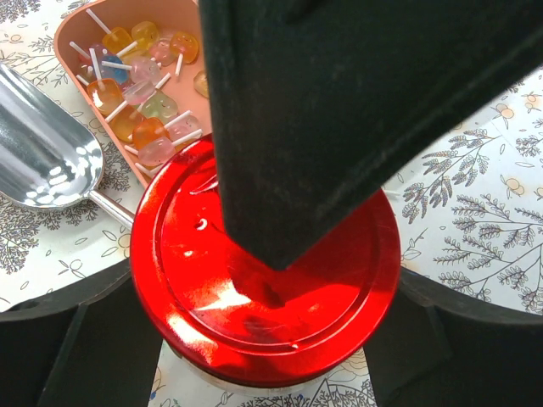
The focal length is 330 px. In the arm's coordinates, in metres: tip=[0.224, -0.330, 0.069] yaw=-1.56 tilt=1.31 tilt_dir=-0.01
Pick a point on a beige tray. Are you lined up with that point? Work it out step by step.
Beige tray: at (178, 14)
Going straight down, the gripper lands at: (255, 275)
Gap right in the image ≈ -0.064 m
Gap up in the image ≈ 0.189 m
Image right, in the arm's axes = (cos(yaw), sin(yaw)) = (cos(-1.56), sin(-1.56)) = (0.011, -1.000)
Image up, in the arm's axes = (-sin(yaw), cos(yaw)) = (1.000, 0.011)
Move = gap right * image right + gap up * image up = -0.064 * (0.011, -1.000) + 0.189 * (1.000, 0.011) = (0.188, 0.066) m
New position = tip + move = (0.224, -0.330) + (0.188, 0.066) = (0.412, -0.264) m
Length of the move = sqrt(0.188^2 + 0.066^2) = 0.199 m
Lined up (within 0.02 m)? 0.199 >= 0.02, so no
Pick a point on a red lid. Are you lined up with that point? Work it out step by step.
Red lid: at (255, 326)
Going straight down, the gripper lands at: (255, 275)
Gap right in the image ≈ -0.005 m
Gap up in the image ≈ -0.040 m
Image right, in the arm's axes = (cos(yaw), sin(yaw)) = (cos(-1.56), sin(-1.56)) = (0.011, -1.000)
Image up, in the arm's axes = (-sin(yaw), cos(yaw)) = (1.000, 0.011)
Move = gap right * image right + gap up * image up = -0.005 * (0.011, -1.000) + (-0.040) * (1.000, 0.011) = (-0.040, 0.005) m
New position = tip + move = (0.224, -0.330) + (-0.040, 0.005) = (0.184, -0.325) m
Length of the move = sqrt((-0.040)^2 + 0.005^2) = 0.040 m
Lined up (within 0.02 m)? 0.040 >= 0.02, so no
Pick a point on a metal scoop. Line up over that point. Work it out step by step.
Metal scoop: at (52, 157)
Going straight down, the gripper lands at: (255, 275)
Gap right in the image ≈ -0.128 m
Gap up in the image ≈ 0.065 m
Image right, in the arm's axes = (cos(yaw), sin(yaw)) = (cos(-1.56), sin(-1.56)) = (0.011, -1.000)
Image up, in the arm's axes = (-sin(yaw), cos(yaw)) = (1.000, 0.011)
Move = gap right * image right + gap up * image up = -0.128 * (0.011, -1.000) + 0.065 * (1.000, 0.011) = (0.064, 0.129) m
New position = tip + move = (0.224, -0.330) + (0.064, 0.129) = (0.288, -0.201) m
Length of the move = sqrt(0.064^2 + 0.129^2) = 0.144 m
Lined up already (within 0.02 m)? 0.144 >= 0.02, so no
